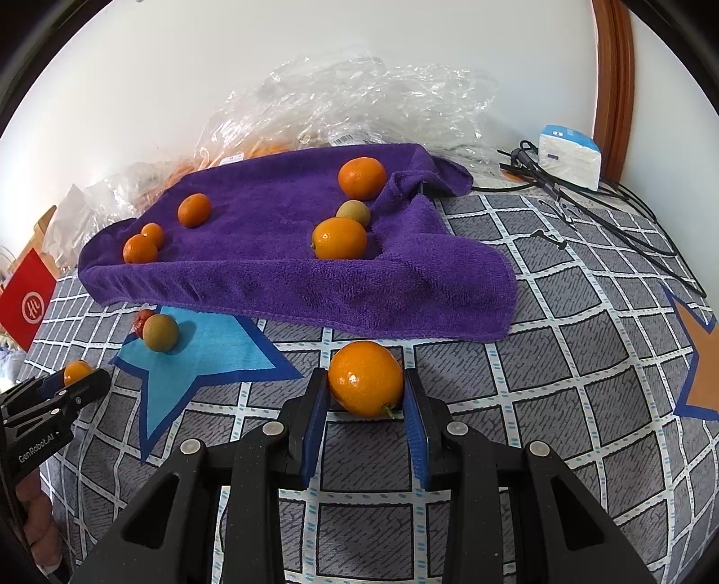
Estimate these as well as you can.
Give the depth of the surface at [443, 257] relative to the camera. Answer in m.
0.12 m.
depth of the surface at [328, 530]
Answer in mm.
81 mm.
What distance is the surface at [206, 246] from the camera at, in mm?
215 mm.
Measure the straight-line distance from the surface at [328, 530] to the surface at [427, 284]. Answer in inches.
5 in.
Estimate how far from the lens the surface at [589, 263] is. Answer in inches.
6 in.
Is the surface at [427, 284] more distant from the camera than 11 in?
No.
